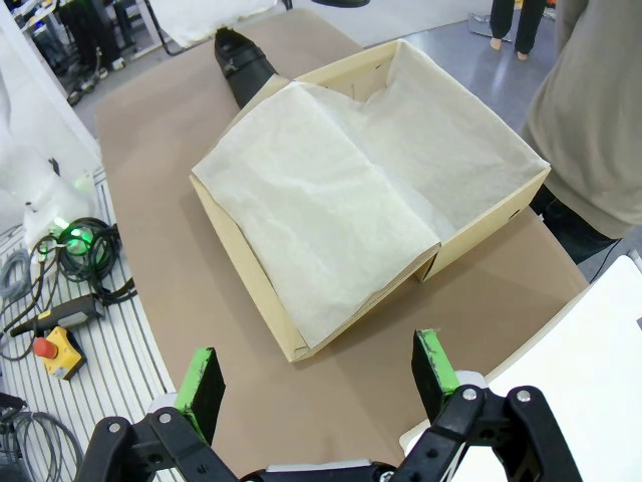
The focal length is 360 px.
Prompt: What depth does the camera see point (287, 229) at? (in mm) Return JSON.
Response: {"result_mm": 487}

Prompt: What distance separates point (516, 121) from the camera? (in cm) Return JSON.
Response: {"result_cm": 180.2}

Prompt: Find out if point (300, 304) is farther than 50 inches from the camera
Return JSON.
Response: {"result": false}

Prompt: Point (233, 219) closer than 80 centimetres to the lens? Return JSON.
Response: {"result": true}

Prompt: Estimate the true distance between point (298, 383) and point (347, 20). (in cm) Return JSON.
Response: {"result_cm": 265.6}

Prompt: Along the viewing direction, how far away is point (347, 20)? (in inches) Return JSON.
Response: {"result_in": 91.4}

